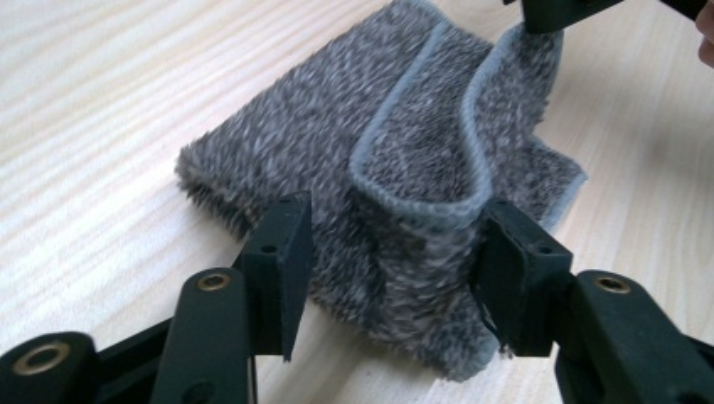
Seen from the camera, of the spot at column 411, row 116 and the spot at column 239, row 66 the further one is the spot at column 239, row 66.
From the camera's viewpoint, the closer of the spot at column 278, row 51 and the cloth at column 337, row 127 is the cloth at column 337, row 127.
The distance between the camera and the counter at column 101, row 101 comes out to 149 millimetres.
